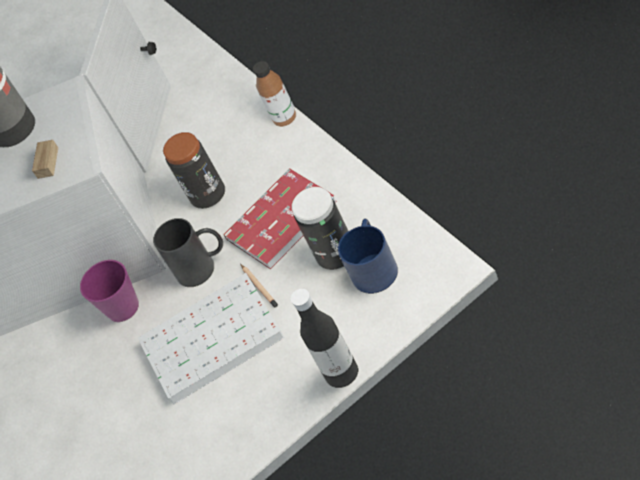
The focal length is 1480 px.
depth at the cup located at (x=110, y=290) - 9 ft.
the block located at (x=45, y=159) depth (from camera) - 8 ft.
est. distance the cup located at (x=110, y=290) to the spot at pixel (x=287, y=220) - 1 ft.
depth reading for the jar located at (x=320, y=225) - 8 ft.
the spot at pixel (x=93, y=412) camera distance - 8 ft.
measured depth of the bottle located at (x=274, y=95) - 9 ft.
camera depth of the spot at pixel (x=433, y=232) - 9 ft.
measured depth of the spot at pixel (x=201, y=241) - 9 ft.
